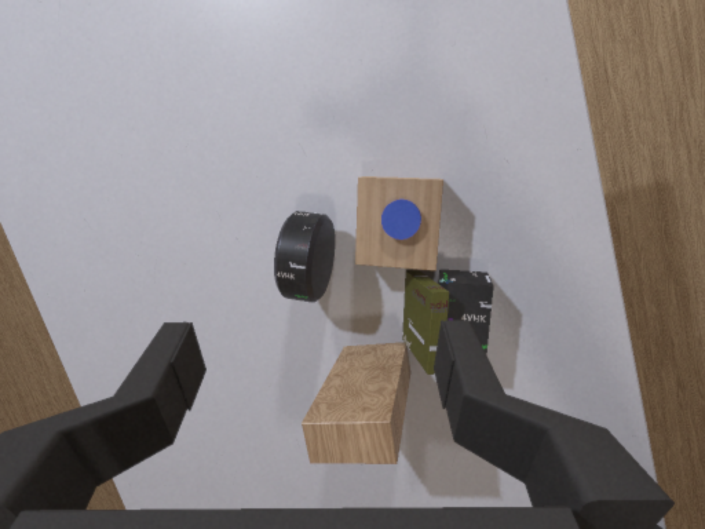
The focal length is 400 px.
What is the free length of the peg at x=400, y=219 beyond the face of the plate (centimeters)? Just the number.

1

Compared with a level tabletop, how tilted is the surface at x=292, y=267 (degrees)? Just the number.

1

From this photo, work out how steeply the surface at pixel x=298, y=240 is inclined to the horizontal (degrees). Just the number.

32

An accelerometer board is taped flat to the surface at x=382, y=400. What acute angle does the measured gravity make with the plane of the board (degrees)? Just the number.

0

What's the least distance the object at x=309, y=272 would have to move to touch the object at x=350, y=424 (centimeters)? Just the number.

7

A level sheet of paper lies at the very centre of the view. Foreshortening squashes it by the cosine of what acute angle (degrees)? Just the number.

18

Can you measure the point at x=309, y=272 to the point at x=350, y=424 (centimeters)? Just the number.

13

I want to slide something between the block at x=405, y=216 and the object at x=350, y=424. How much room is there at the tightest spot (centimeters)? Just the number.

9

